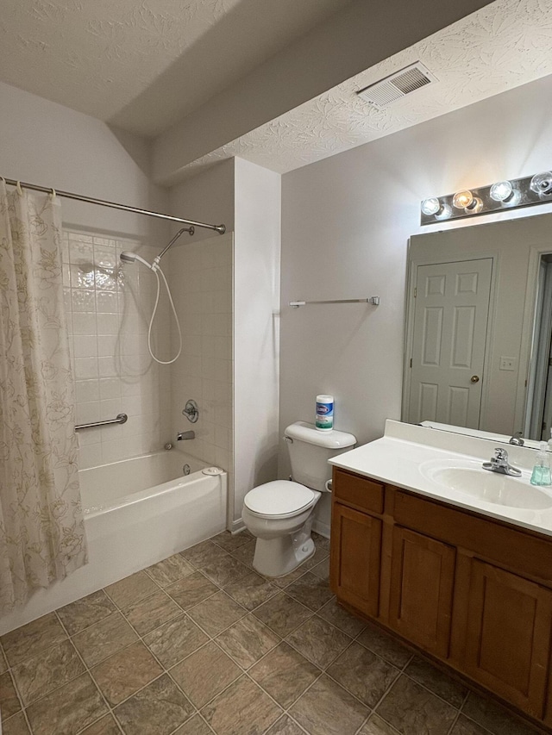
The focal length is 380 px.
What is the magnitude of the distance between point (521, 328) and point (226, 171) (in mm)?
1849

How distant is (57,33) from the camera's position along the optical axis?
1702mm

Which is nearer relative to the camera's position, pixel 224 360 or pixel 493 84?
pixel 493 84

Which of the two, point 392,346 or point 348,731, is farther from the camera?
point 392,346

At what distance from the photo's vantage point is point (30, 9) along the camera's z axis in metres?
1.56

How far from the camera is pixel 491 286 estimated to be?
170cm

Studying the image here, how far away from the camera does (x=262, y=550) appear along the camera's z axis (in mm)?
2156

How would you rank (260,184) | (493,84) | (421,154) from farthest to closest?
(260,184), (421,154), (493,84)

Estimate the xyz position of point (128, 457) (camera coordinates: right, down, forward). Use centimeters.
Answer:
(-107, 65, 277)

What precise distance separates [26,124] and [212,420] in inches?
80.4

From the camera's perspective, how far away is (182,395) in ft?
9.44

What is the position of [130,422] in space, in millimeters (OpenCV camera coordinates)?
(-1050, 399, 2770)

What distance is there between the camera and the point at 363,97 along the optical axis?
1.67m

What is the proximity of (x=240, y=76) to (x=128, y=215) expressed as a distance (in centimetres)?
116

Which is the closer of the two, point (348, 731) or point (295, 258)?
point (348, 731)

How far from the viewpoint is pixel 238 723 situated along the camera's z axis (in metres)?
1.34

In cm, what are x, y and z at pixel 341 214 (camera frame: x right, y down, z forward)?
(38, -90, 226)

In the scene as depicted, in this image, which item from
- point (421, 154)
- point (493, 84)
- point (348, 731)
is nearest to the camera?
point (348, 731)

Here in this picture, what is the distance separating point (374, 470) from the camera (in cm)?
161

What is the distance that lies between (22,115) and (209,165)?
3.42 feet

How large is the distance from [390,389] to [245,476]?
1132 millimetres

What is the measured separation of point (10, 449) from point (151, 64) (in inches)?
76.4

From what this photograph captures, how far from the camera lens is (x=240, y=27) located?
65.1 inches
